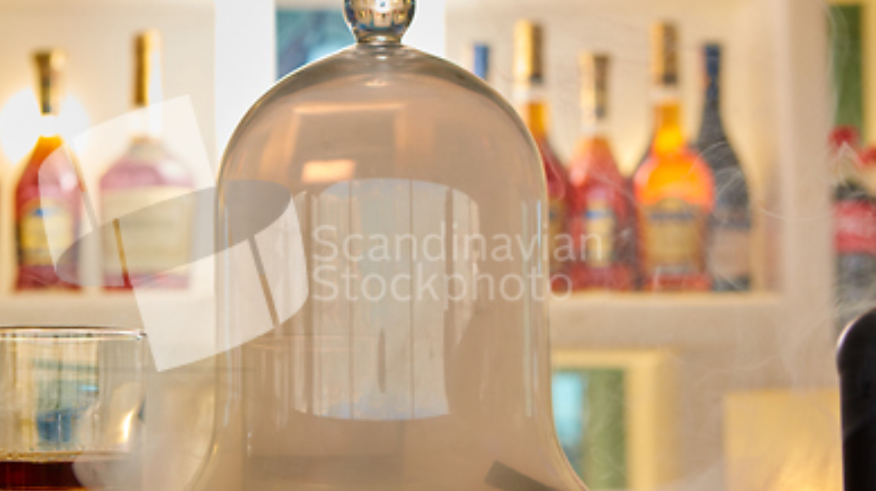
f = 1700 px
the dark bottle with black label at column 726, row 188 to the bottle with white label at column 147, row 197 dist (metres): 0.57
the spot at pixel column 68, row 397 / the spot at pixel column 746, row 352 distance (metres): 0.61
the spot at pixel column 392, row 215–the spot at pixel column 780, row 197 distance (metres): 0.55
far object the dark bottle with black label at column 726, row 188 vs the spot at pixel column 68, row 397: dark bottle with black label at column 726, row 188
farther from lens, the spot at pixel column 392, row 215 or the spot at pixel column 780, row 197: spot at pixel column 780, row 197
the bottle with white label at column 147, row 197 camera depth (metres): 1.66
